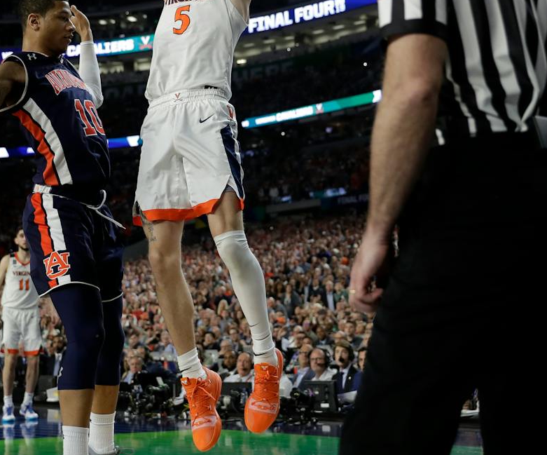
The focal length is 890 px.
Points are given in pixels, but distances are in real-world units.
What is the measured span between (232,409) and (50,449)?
107 inches

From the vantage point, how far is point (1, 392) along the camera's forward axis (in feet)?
46.1

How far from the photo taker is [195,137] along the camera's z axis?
13.2 ft

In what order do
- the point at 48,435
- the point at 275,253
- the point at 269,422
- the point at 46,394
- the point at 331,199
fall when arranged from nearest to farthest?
the point at 269,422
the point at 48,435
the point at 46,394
the point at 275,253
the point at 331,199

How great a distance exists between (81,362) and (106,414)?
1.91ft

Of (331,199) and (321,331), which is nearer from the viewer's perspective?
(321,331)

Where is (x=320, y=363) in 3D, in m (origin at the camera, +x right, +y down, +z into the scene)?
(0.55, 1.60, 10.84)

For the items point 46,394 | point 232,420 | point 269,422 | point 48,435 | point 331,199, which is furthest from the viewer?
point 331,199

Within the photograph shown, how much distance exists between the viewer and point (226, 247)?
157 inches

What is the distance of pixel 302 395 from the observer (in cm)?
1035

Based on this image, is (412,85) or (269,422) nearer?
(412,85)

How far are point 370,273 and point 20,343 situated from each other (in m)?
9.98

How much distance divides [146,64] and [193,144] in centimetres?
3347

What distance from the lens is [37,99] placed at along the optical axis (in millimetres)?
4179

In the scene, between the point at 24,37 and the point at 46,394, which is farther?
the point at 46,394

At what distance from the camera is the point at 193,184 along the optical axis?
404 centimetres

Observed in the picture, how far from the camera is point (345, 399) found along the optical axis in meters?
10.3

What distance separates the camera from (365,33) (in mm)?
32816

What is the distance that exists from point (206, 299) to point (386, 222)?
1516 cm

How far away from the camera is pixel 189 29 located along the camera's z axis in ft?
13.6

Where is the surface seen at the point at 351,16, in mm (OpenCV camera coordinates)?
(2791, -7563, 31867)

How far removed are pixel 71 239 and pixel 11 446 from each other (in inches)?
199

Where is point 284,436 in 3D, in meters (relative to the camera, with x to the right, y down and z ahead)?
(0.11, 2.19, 9.67)
